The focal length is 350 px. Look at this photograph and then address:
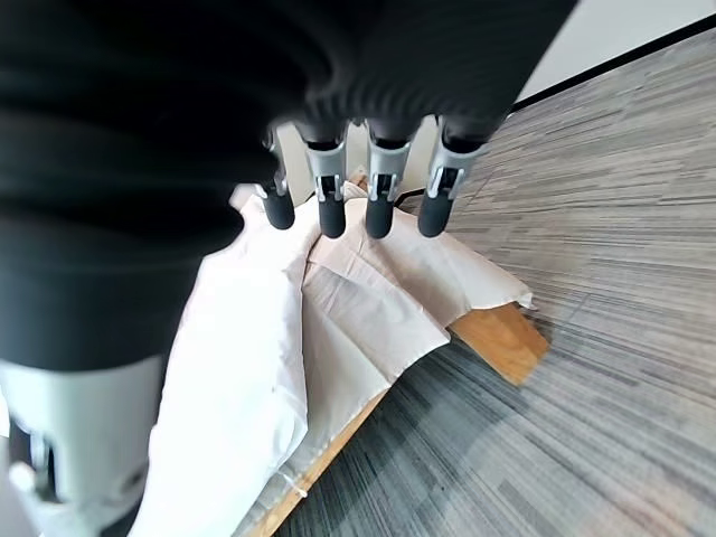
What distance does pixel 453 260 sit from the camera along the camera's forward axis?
692 mm

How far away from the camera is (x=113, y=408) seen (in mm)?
67

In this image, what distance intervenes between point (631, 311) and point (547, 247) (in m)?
0.34

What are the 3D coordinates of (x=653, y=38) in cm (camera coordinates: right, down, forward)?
(112.6, -88.9, 124.6)

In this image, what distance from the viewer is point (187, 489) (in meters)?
0.63

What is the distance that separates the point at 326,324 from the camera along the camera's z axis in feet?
2.18

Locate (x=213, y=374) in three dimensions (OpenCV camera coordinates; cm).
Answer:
(-23.4, 16.2, 64.7)

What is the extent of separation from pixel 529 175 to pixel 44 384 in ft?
5.17

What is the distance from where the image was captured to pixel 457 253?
69.1 cm

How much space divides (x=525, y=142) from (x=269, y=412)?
1.57 metres

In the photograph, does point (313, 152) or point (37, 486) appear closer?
point (37, 486)

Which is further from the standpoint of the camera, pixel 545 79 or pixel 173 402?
pixel 545 79

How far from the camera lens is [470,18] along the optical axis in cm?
6.1

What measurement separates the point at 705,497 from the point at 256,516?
0.72 metres

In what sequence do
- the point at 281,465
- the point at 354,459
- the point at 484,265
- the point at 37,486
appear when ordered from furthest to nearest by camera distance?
the point at 354,459
the point at 484,265
the point at 281,465
the point at 37,486

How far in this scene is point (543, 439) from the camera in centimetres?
69.3

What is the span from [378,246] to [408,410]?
1.887 ft

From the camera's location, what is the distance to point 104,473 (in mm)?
69

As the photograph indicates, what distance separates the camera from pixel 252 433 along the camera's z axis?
0.61 metres

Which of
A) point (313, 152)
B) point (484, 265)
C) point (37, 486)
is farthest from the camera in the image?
point (484, 265)

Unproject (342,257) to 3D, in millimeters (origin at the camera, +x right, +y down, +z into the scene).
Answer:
(3, -52, 656)

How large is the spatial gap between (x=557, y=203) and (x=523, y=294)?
0.60 metres

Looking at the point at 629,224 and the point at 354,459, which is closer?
the point at 629,224
